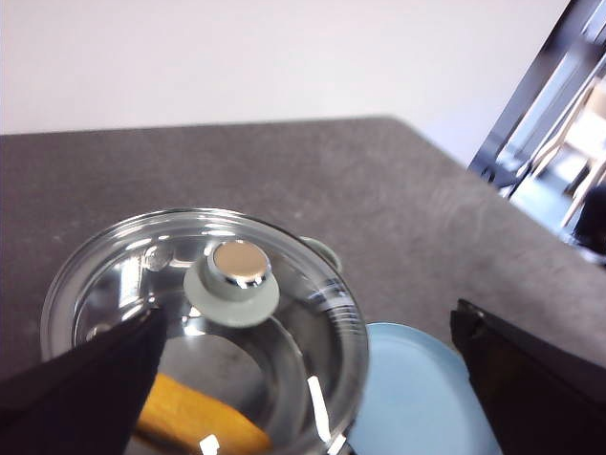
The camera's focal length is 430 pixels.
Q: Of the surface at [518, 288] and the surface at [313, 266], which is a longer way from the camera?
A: The farther one is the surface at [518, 288].
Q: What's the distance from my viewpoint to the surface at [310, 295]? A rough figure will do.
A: Close to 17 inches.
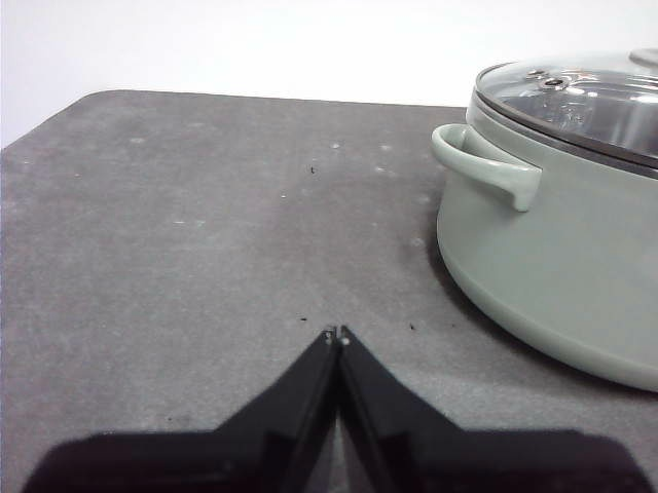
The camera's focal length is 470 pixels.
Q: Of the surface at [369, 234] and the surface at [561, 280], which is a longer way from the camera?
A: The farther one is the surface at [369, 234].
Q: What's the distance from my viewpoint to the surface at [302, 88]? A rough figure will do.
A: Close to 30 inches.
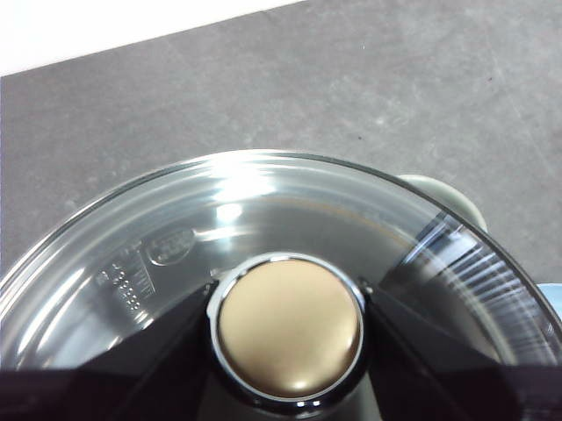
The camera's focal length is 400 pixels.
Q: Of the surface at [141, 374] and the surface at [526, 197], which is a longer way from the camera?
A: The farther one is the surface at [526, 197].
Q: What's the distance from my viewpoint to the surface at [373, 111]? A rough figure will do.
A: Close to 19 inches.
